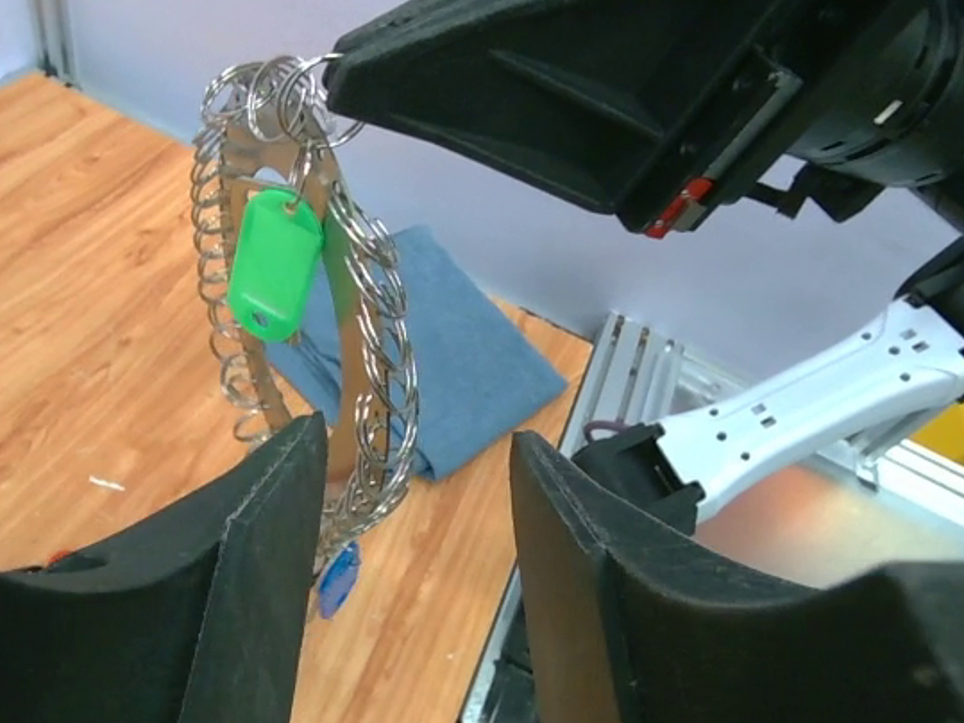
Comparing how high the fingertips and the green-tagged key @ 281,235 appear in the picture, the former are lower.
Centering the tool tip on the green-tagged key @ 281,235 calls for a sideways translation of 33 mm left.
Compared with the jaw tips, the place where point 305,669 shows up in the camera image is lower.
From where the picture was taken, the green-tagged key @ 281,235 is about 171 mm away.
